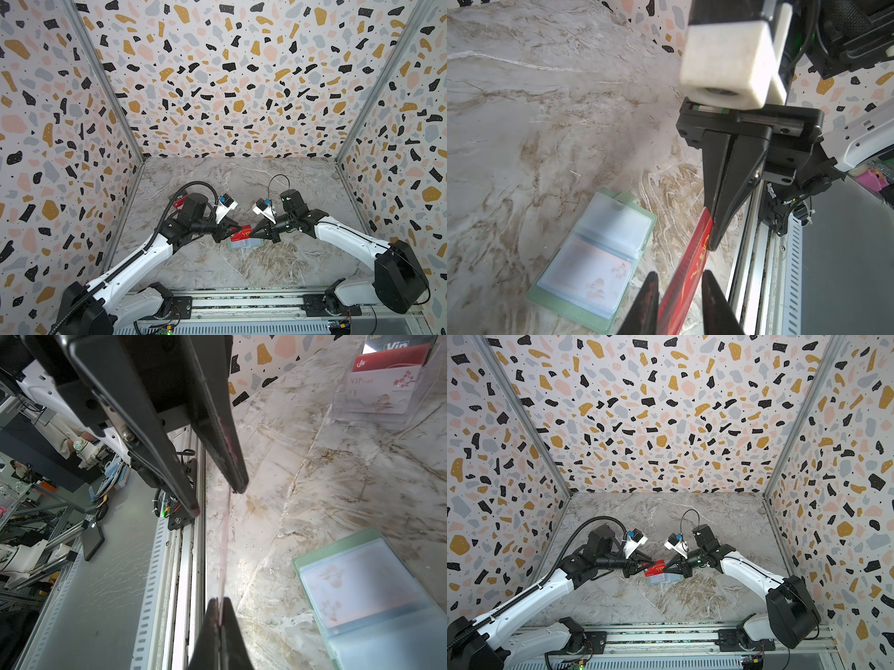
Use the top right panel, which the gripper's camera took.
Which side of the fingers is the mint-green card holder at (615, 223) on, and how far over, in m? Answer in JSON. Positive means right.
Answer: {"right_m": -0.093}
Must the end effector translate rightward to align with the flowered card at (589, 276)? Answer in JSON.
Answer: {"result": false}
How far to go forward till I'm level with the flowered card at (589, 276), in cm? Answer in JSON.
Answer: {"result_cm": 10.3}
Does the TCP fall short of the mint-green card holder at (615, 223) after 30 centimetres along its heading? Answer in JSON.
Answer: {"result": false}
